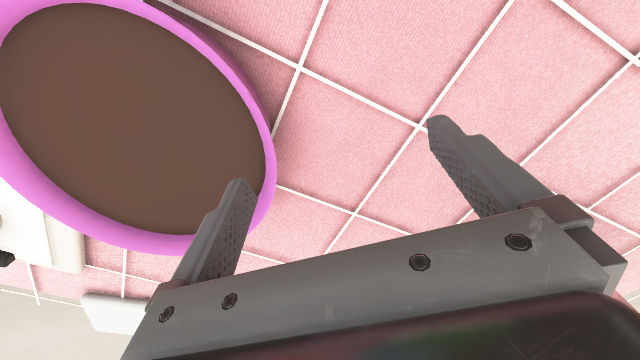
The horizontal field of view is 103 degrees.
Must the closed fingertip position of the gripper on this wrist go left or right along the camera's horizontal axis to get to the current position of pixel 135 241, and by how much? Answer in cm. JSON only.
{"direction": "left", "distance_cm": 24.8}

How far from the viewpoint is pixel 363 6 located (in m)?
0.24

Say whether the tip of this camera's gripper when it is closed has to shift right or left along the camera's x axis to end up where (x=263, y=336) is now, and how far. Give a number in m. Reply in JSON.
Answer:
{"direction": "left", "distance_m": 0.021}

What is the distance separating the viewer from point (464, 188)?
106mm

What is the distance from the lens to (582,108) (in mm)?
284

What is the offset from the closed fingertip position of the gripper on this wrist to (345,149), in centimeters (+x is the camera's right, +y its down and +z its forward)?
(2.4, -2.8, 16.7)

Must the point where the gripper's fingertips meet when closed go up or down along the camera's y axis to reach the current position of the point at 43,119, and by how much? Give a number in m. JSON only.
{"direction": "up", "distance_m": 0.050}

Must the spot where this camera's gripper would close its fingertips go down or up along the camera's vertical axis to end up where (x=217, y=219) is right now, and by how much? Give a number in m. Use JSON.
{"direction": "down", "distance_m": 0.030}

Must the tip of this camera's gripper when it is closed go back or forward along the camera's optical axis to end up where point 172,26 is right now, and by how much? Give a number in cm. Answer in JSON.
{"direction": "forward", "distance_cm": 3.9}

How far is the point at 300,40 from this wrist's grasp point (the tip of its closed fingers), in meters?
0.16

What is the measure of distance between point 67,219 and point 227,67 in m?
0.28

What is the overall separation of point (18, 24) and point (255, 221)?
0.26 m

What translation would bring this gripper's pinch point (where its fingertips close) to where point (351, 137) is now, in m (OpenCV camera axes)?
(0.030, -0.042, 0.158)

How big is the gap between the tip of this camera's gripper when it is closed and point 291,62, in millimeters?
154

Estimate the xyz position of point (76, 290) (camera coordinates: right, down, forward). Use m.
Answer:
(-0.471, 0.214, 0.495)

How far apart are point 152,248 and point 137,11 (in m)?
0.27

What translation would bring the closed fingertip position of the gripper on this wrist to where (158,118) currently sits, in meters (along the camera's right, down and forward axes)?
(-0.169, -0.051, 0.101)

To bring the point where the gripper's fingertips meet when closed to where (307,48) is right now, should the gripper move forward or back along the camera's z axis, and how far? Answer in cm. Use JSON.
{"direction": "forward", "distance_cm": 9.6}

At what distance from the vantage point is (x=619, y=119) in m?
0.30

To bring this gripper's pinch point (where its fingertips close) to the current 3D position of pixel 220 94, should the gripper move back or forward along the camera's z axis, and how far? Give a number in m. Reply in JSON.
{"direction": "forward", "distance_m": 0.088}
